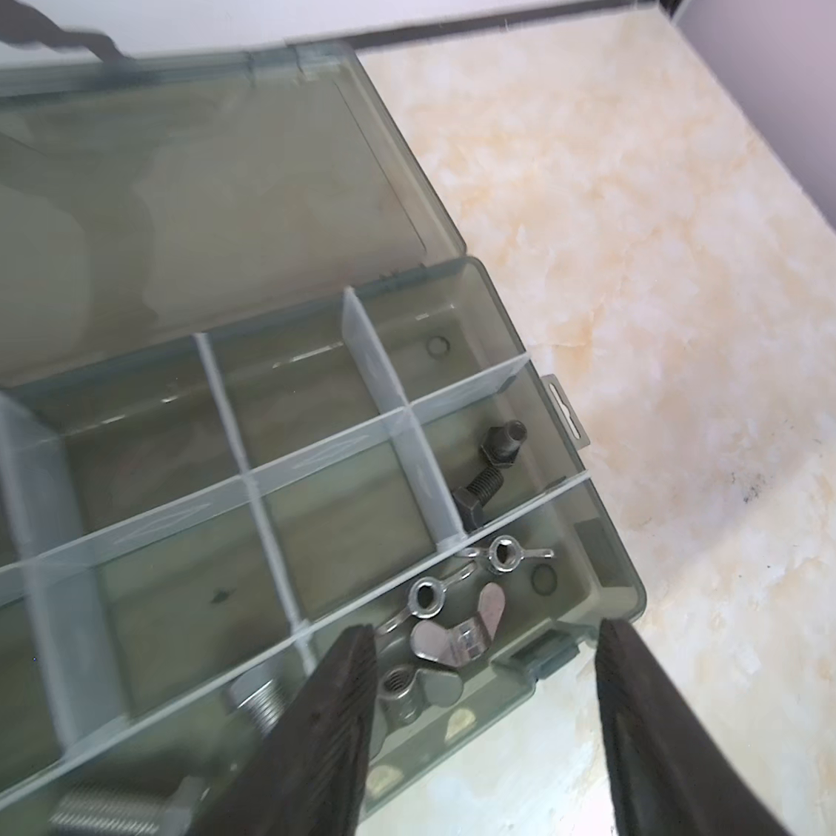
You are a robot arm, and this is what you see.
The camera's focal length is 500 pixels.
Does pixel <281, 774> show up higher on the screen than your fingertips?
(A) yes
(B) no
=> (B) no
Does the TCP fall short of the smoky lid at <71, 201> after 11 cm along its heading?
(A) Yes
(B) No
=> (A) Yes
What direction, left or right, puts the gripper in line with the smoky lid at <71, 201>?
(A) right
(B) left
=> (B) left
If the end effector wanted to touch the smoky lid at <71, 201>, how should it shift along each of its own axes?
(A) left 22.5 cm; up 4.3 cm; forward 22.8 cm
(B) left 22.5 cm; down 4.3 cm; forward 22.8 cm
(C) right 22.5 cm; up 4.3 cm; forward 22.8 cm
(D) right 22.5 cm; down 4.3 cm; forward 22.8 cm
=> (A) left 22.5 cm; up 4.3 cm; forward 22.8 cm
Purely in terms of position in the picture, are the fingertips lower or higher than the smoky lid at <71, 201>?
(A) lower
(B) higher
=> (A) lower
